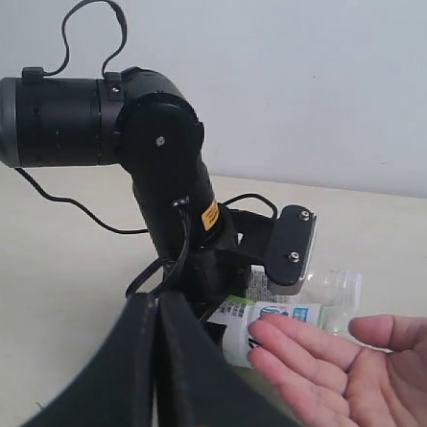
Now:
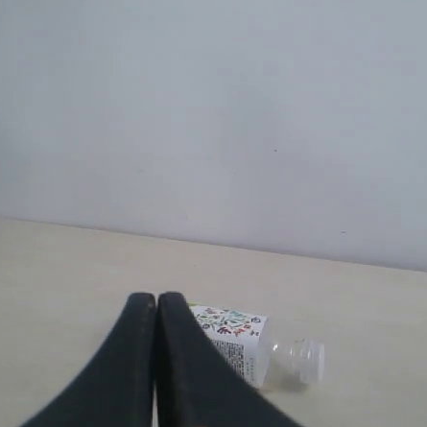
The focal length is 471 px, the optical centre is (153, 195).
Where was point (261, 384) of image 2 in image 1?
[293, 312]
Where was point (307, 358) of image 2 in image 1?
[343, 287]
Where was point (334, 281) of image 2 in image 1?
[373, 213]
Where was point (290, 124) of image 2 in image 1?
[332, 46]
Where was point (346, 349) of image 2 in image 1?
[384, 280]
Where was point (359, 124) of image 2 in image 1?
[409, 43]
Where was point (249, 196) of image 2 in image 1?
[284, 126]
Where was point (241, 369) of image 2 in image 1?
[274, 298]
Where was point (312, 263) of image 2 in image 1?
[349, 195]
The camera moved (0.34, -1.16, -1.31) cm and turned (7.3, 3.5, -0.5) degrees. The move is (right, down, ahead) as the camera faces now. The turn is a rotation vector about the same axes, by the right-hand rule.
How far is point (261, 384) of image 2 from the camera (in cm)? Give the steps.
Match in image 1: (293, 312)
Lens distortion: small
With the camera's turn undone = (293, 312) rotated by (-7.3, -3.5, 0.5) degrees = (266, 377)
Disparity in y = 377 − 384 = -7 px, too small to triangulate
Estimated depth ≈ 48.9 cm
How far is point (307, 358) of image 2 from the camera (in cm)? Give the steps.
Match in image 1: (343, 287)
Lens distortion: small
With the camera's turn undone = (343, 287) rotated by (-7.3, -3.5, 0.5) degrees = (315, 350)
Disparity in x = 315 − 307 = 8 px, too small to triangulate
Estimated depth ≈ 45.5 cm
